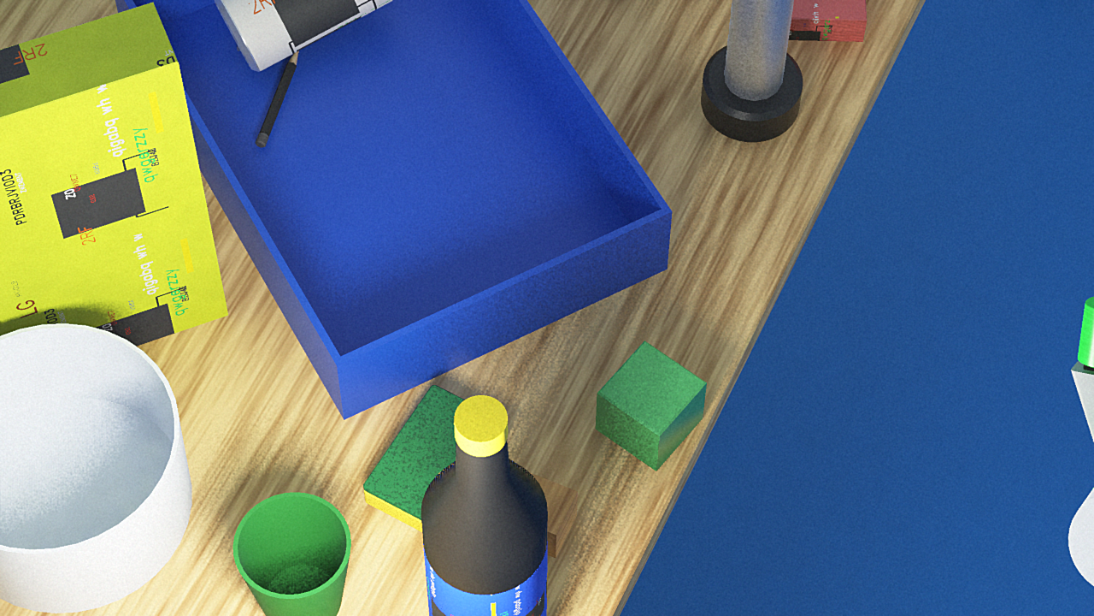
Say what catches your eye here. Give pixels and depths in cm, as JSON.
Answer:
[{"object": "cup", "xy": [294, 554], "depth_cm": 168.0}, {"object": "pencil", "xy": [277, 101], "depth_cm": 188.1}]

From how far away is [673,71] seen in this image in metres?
1.91

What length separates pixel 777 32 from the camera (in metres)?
1.79

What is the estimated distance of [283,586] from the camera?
5.516ft

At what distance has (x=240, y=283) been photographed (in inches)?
71.26

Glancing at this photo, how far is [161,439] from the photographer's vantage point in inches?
68.46

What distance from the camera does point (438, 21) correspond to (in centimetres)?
193.1

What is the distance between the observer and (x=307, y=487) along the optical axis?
172.5cm

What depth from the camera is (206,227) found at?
169.6 cm

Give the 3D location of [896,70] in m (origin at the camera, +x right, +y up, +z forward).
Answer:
(0.407, 0.276, 2.934)

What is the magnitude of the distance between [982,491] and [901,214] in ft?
1.16

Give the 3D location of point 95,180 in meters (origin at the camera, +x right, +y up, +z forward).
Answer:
(-0.288, 0.081, 1.606)

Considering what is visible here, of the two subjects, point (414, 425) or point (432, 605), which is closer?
point (432, 605)

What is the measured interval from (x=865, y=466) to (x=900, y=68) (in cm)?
52.8

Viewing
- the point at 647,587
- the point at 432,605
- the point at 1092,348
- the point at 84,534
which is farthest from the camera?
the point at 647,587

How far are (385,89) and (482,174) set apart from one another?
0.11m

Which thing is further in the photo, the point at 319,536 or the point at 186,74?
the point at 186,74

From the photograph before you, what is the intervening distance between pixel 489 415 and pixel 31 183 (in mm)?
365
